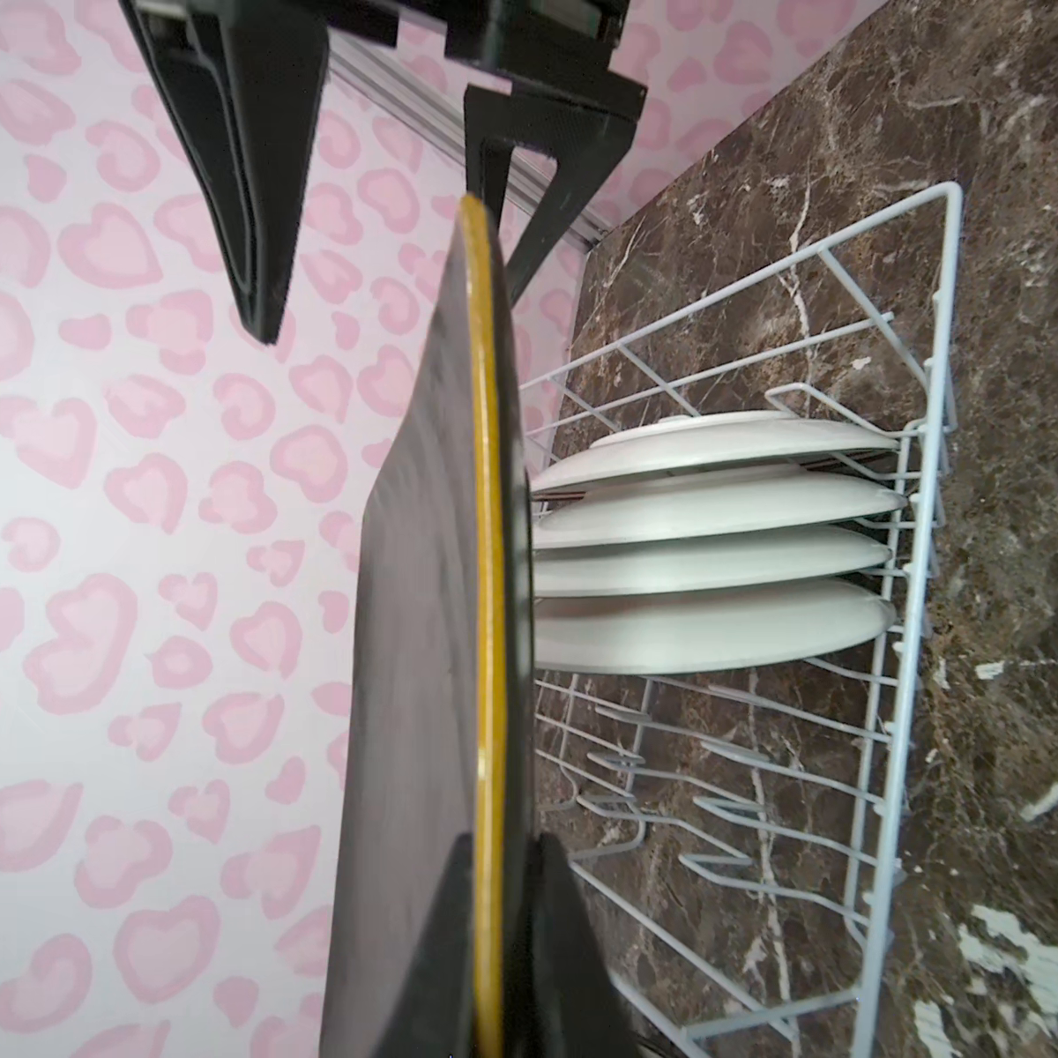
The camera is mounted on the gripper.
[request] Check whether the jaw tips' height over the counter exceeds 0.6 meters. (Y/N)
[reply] N.
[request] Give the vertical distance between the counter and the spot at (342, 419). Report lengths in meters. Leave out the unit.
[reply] 0.222
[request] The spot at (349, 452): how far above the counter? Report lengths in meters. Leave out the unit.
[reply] 0.207
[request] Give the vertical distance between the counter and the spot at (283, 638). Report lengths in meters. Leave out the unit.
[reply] 0.218
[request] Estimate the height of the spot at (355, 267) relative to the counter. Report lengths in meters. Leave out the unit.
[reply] 0.253
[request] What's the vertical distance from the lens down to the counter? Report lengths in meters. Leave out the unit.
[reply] 0.332
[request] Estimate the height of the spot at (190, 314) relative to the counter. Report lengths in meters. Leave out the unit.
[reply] 0.376
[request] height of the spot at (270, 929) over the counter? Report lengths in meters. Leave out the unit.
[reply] 0.162
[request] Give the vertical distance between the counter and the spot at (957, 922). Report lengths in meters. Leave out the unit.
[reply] 0.000
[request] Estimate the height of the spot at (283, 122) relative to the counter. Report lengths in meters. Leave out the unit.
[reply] 0.338
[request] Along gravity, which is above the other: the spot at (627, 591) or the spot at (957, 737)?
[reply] spot at (627, 591)
